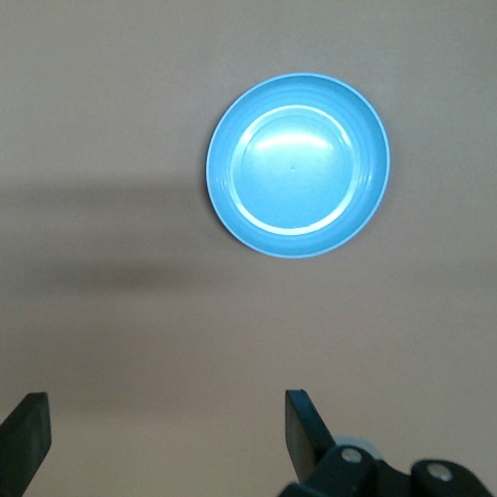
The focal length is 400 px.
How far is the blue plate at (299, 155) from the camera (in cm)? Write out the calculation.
True size: about 19.6 cm
Opposite edges: (297, 74), (297, 257)
Size in pixels = 257 - 74 = 183 px
Depth = focal length * true size / size in pixels = 400 * 19.6 / 183 = 42.8 cm
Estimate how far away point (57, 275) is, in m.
0.497
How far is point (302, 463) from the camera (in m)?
0.125
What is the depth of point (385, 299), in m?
0.489
